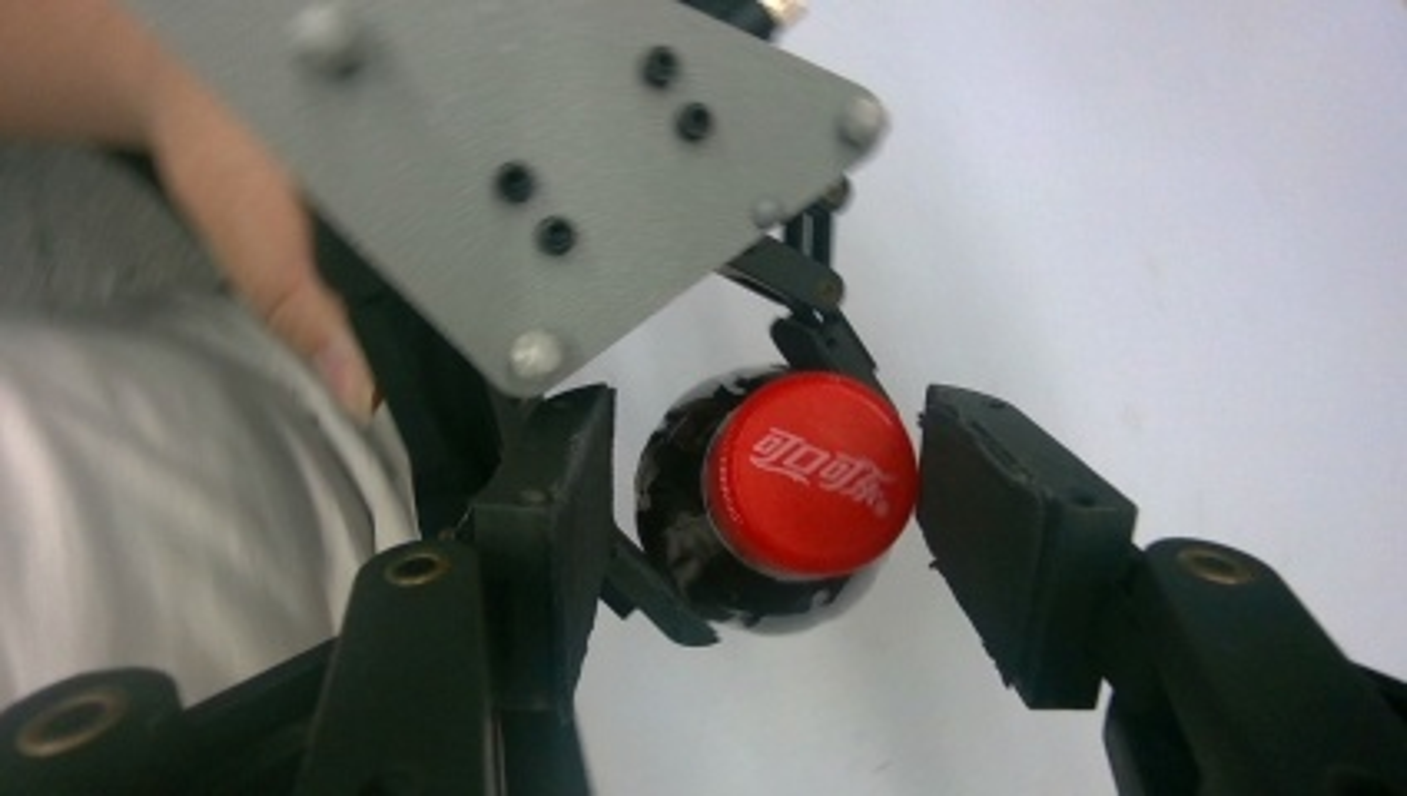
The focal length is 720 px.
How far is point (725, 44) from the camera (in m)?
0.10
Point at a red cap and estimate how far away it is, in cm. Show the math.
Position in the image: (808, 472)
Opposite edges: (811, 373), (811, 575)
Span in pixels = 575 - 373 = 202 px
Actual span ≈ 3.1 cm
Distance from the camera = focal length * actual span / span in pixels = 720 * 3.1 / 202 = 11.0 cm
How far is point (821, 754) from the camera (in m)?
0.30
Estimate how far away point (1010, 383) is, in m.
0.34
